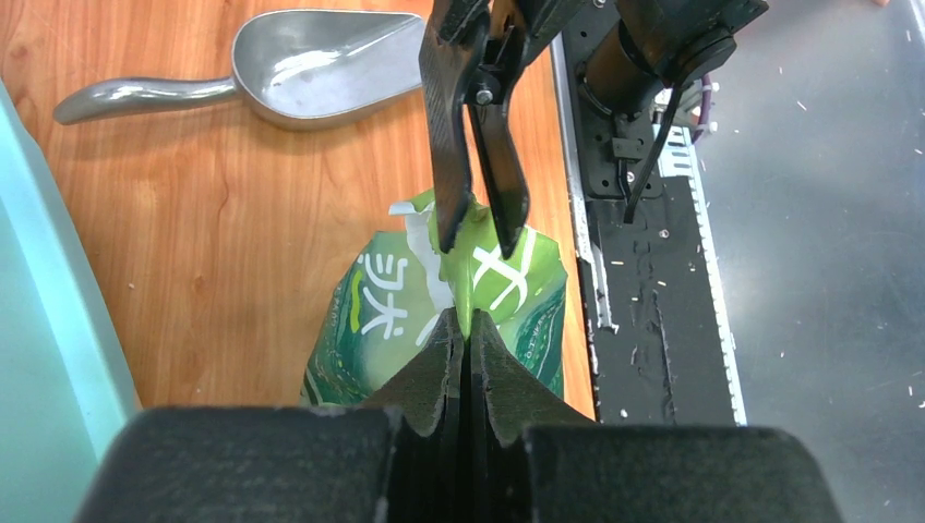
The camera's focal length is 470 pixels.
With the gripper as reference, the green litter bag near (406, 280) sits to the left.
Moving straight along its axis, the tool tip reaches the level of the green litter bag after 2.1 centimeters.
Aligning the TCP with the grey metal scoop requires a shift to the left.
Measured from the camera, the grey metal scoop is 33.8 centimeters away.
